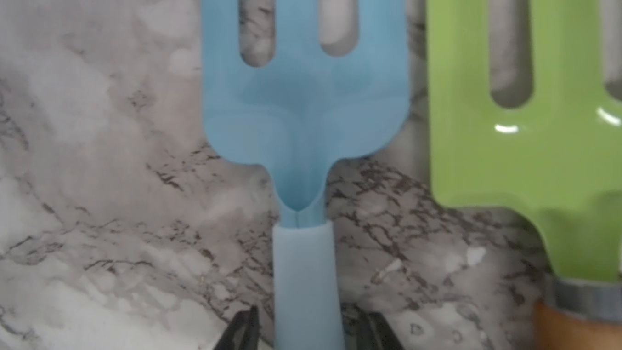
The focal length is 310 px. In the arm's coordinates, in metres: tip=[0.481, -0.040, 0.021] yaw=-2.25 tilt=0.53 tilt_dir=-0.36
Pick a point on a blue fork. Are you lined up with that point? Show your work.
Blue fork: pixel (312, 110)
Going straight down, the gripper lands at: (306, 323)
Gap right in the picture ≈ 0.004 m
Gap up in the picture ≈ 0.061 m
Picture right, in the arm's axes = (cos(yaw), sin(yaw)) = (cos(-2.25), sin(-2.25)) = (-0.628, -0.778)
Picture up, in the arm's axes = (-sin(yaw), cos(yaw)) = (0.778, -0.628)
Move = gap right × picture right + gap up × picture up = 0.004 × (-0.628, -0.778) + 0.061 × (0.778, -0.628) = (0.045, -0.041) m
Target = tip + move = (0.481, -0.040) + (0.045, -0.041) = (0.526, -0.081) m
Distance to move = √(0.045² + (-0.041)²) = 0.061 m
Lined up (within 0.02 m)? 0.061 ≥ 0.02, so no
